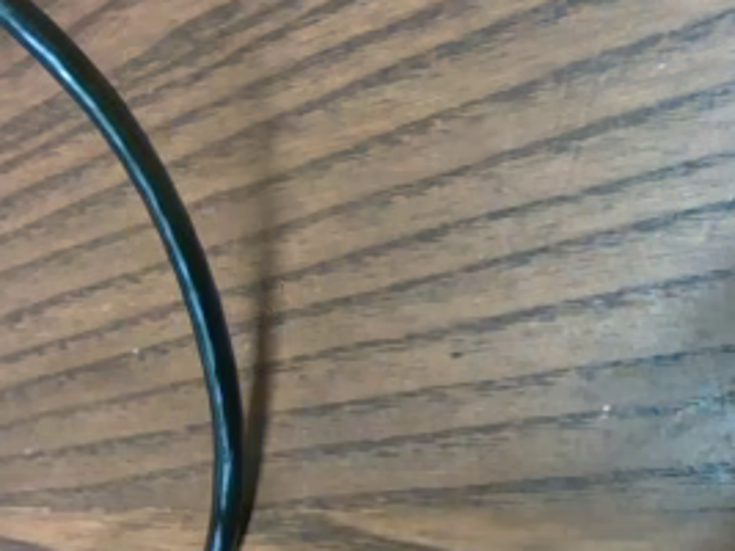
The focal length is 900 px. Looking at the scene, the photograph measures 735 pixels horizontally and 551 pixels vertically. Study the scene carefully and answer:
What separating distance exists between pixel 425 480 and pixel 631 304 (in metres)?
0.038

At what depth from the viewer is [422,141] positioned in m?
0.128

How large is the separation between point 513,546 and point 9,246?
0.111m

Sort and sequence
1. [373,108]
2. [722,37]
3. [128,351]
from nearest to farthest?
[722,37] → [373,108] → [128,351]

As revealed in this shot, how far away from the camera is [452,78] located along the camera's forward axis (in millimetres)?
126

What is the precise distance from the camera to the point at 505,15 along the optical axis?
0.400 ft

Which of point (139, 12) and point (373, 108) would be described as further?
point (139, 12)

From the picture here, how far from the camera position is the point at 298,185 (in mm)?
139

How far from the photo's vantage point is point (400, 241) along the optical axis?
0.421 ft

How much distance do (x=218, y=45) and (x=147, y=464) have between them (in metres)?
0.070

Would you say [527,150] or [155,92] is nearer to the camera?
[527,150]

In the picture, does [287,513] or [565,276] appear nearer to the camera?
[565,276]

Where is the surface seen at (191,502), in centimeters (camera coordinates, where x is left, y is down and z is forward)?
(2.8, 3.7, 14.7)

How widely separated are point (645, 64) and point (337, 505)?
75mm

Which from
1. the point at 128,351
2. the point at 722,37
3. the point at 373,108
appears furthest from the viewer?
the point at 128,351

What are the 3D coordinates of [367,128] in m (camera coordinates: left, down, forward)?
(-0.001, -0.021, 0.133)

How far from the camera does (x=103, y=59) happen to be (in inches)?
6.43

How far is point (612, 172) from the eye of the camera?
0.112 m

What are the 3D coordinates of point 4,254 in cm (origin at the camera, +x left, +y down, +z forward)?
(6.7, -0.3, 17.5)

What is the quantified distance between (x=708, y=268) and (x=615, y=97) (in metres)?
0.025

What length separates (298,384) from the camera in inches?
5.37

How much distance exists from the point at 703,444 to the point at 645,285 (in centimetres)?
2.1

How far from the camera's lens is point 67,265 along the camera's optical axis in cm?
16.5
